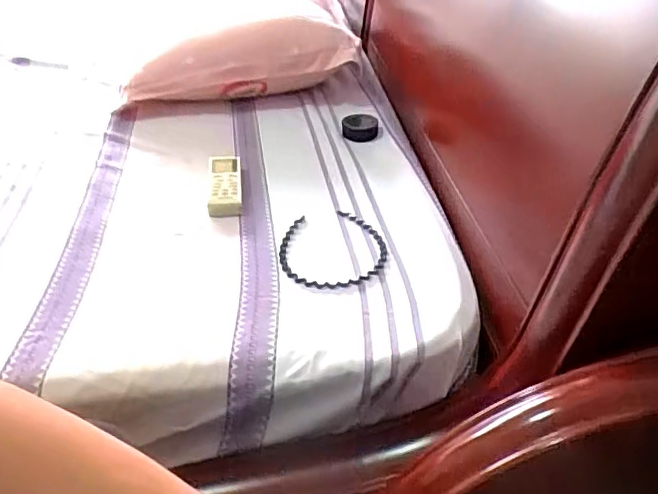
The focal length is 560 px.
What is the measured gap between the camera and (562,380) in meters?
0.40

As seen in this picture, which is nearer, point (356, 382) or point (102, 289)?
point (356, 382)

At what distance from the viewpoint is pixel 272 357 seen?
51.8 centimetres

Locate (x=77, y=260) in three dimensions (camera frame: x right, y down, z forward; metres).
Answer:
(-0.281, 0.015, 0.630)

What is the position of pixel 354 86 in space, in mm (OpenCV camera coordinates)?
(48, -302, 1061)

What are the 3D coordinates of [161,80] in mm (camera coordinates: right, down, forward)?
(-308, -306, 1037)

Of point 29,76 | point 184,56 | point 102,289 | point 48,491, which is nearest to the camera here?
point 48,491

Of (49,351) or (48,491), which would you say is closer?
(48,491)

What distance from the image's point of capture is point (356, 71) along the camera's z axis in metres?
1.02

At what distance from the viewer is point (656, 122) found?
0.38 metres

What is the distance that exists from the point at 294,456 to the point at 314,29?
73.9 cm

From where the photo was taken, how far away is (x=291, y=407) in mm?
523

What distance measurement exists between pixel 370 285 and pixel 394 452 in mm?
169

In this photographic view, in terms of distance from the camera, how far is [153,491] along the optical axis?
0.975 ft

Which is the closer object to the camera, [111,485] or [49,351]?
[111,485]

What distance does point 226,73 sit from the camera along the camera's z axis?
93.5 centimetres

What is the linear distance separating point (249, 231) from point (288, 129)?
0.32 m

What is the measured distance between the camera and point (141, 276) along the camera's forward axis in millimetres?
726

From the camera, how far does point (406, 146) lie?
2.753ft

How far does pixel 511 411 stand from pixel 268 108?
750mm

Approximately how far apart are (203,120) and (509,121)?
0.61m

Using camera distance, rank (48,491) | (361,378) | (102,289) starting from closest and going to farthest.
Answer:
1. (48,491)
2. (361,378)
3. (102,289)

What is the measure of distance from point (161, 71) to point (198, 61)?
82 millimetres
